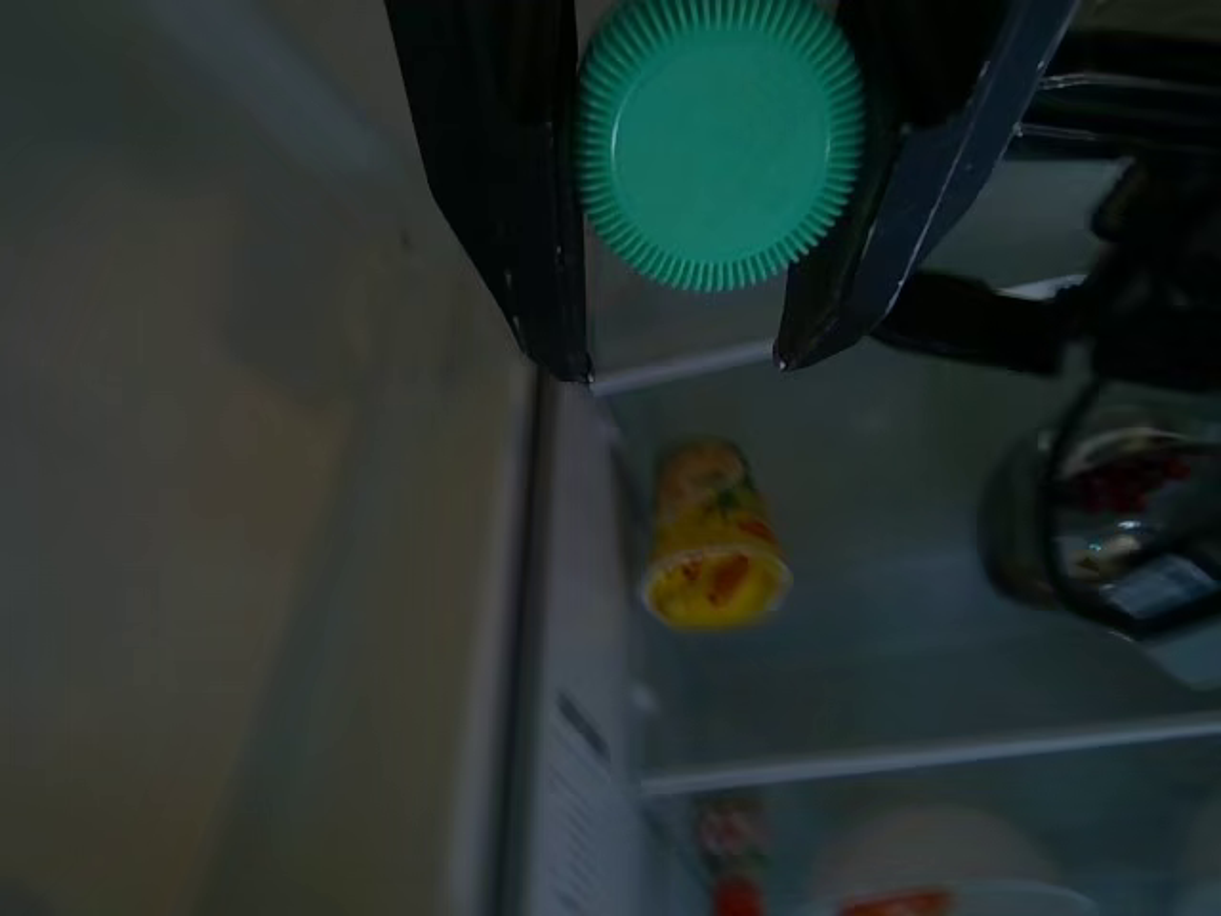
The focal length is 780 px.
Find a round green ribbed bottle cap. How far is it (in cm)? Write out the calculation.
Location: (718, 119)
Edge pixels: (577, 145), (859, 145)
Apparent size = 859 - 577 = 282 px
True size: about 2.6 cm
Distance = focal length * true size / apparent size = 780 * 2.6 / 282 = 7.2 cm
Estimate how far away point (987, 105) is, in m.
0.066
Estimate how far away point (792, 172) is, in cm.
7.2
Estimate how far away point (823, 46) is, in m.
0.067
